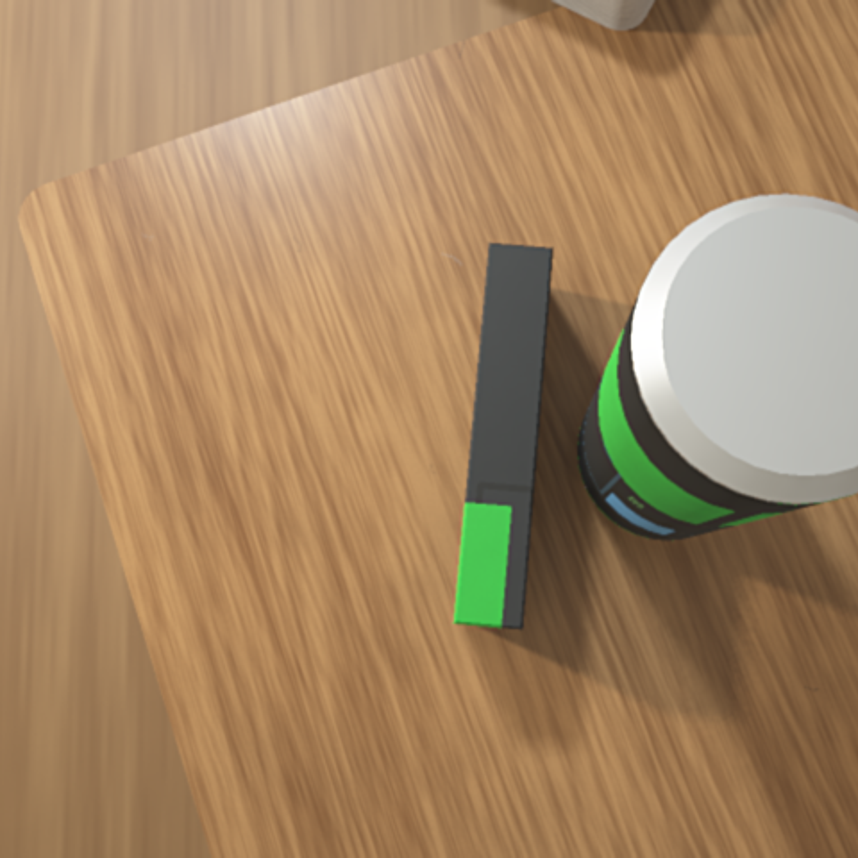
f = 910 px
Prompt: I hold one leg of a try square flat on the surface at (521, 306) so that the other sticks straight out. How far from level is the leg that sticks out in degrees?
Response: 90

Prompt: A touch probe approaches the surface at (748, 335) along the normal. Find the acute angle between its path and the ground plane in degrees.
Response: 90

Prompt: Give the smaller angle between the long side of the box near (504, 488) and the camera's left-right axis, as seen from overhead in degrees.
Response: 84

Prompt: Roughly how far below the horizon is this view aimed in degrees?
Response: 79

